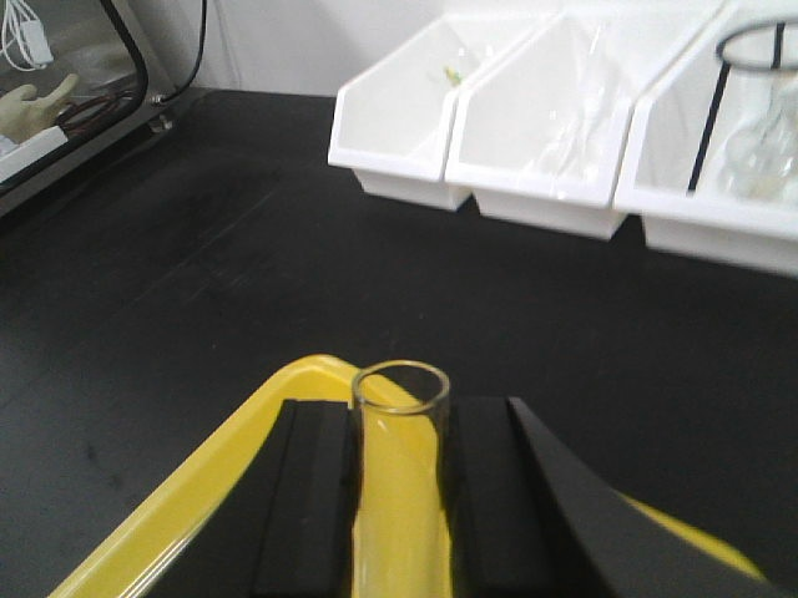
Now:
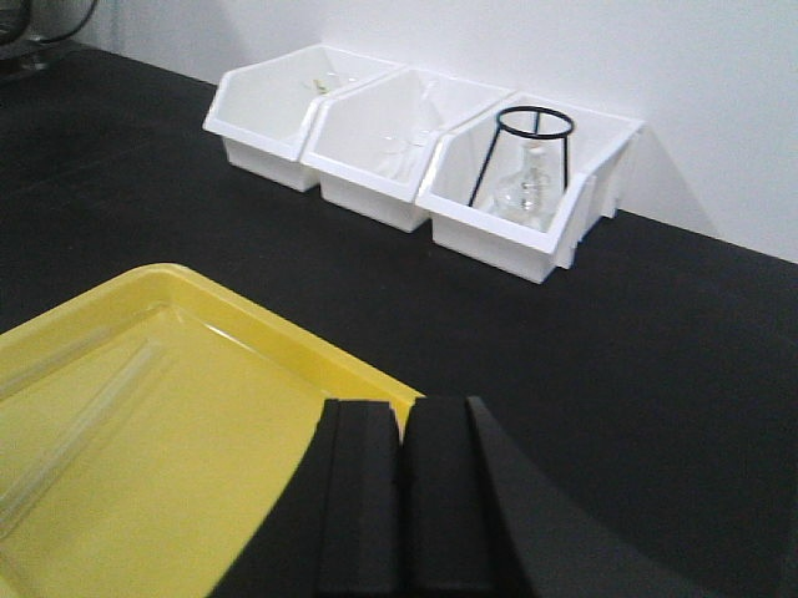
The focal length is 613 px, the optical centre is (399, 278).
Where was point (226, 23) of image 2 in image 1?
[330, 25]
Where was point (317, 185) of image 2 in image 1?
[471, 198]
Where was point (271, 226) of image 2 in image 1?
[426, 268]
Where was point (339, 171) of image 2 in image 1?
[499, 180]
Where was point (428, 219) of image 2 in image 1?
[633, 216]
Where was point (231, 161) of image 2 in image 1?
[365, 190]
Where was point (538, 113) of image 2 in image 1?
[778, 32]
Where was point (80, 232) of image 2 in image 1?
[222, 321]
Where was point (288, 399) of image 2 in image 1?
hidden
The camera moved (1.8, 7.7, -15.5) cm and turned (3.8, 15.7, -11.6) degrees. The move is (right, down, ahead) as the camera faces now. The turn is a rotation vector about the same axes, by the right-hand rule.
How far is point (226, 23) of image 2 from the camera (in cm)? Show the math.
Match in image 1: (330, 25)
Lens distortion: small
With the camera's turn undone = (330, 25) rotated by (-3.8, -15.7, 11.6) degrees = (207, 32)
Shift in x = 207 - 226 = -19 px
Pixels from centre = 207 - 399 = -192 px
Depth = (focal length * move right - pixels from centre * move ahead) / shift = (613 * 1.8 - (-192) * (-15.5)) / (-19) = (1103.4 - 2976) / (-19) = -1872.6 / (-19) = 98.6 cm
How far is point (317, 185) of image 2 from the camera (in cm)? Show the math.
Match in image 1: (471, 198)
Lens distortion: small
With the camera's turn undone = (471, 198) rotated by (-3.8, -15.7, 11.6) degrees = (314, 238)
Shift in y = 238 - 185 = 53 px
Pixels from centre = 238 - 278 = -40 px
Depth = (focal length * move down - pixels from centre * move ahead) / shift = (613 * 7.7 - (-40) * (-15.5)) / 53 = (4720.1 - 620) / 53 = 4100.1 / 53 = 77.4 cm
